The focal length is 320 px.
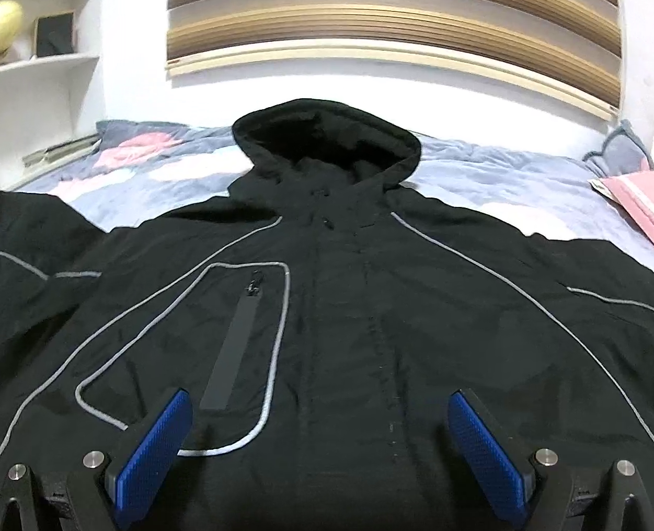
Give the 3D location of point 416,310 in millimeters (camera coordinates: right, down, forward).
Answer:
(61, 30, 213)

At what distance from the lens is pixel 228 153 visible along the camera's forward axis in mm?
658

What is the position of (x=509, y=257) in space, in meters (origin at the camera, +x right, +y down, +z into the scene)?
(0.178, -0.011, 0.279)

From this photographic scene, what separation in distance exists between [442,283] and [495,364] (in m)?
0.087

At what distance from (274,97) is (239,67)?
0.152 m

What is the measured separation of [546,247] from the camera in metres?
0.301

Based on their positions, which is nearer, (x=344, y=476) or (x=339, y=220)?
(x=344, y=476)

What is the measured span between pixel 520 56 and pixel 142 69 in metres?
1.170

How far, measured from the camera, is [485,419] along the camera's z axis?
0.085 metres

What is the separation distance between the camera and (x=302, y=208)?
35.0 centimetres

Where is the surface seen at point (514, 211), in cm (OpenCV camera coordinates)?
(29.5, -9.2, 44.5)

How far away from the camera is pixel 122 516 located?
47 millimetres

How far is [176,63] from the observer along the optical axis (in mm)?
788

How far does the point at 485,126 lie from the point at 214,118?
819mm

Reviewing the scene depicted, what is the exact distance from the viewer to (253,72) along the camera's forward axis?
818 mm

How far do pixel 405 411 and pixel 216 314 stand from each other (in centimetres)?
13.7

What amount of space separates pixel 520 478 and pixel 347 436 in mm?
86

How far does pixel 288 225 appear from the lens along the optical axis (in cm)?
32.6

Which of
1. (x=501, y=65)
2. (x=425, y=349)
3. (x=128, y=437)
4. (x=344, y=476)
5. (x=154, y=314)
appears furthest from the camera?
(x=501, y=65)

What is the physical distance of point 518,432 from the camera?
0.407ft

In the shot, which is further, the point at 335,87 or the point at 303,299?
the point at 335,87

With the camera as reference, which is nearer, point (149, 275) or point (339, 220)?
point (149, 275)

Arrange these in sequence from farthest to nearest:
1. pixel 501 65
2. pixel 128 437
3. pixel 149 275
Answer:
1. pixel 501 65
2. pixel 149 275
3. pixel 128 437
